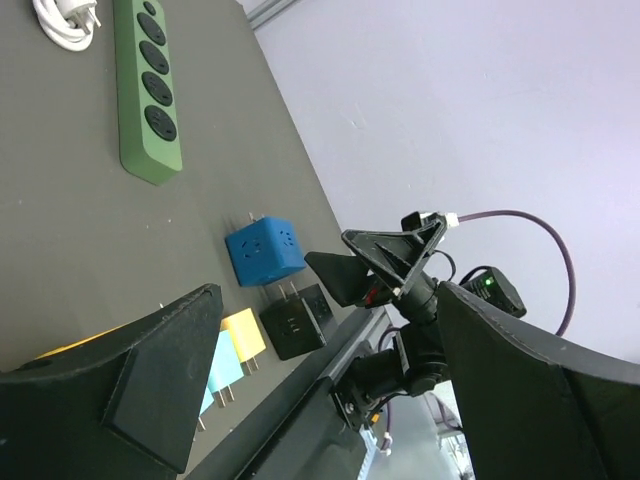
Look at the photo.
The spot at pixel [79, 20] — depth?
Relative to the camera, the spot at pixel [79, 20] sits at a depth of 0.336 meters.
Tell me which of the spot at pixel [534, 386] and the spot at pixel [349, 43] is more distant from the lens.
Between the spot at pixel [534, 386] and the spot at pixel [349, 43], the greater distance from the camera belongs to the spot at pixel [349, 43].
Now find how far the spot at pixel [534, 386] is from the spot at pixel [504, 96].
The distance from the spot at pixel [504, 96] to the spot at pixel [534, 386] is 0.803 meters.
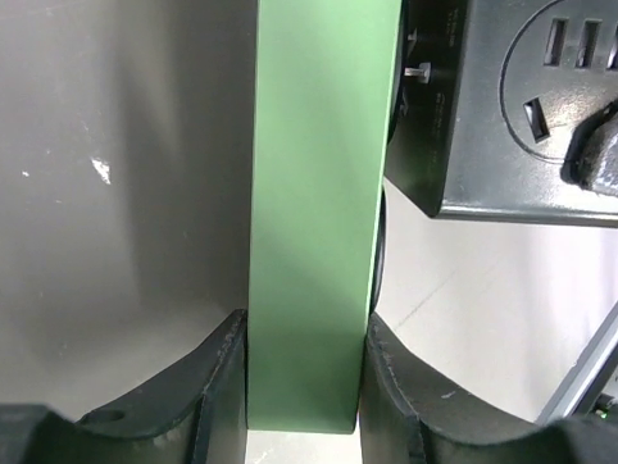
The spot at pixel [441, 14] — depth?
Relative to the camera, the spot at pixel [441, 14] sits at a depth of 0.104 meters.
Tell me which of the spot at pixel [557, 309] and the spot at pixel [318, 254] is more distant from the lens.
Between the spot at pixel [557, 309] and the spot at pixel [318, 254], the greater distance from the camera belongs to the spot at pixel [557, 309].
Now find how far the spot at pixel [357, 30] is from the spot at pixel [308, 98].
The distance from the spot at pixel [308, 98] to the spot at pixel [357, 30] is 0.016 meters.
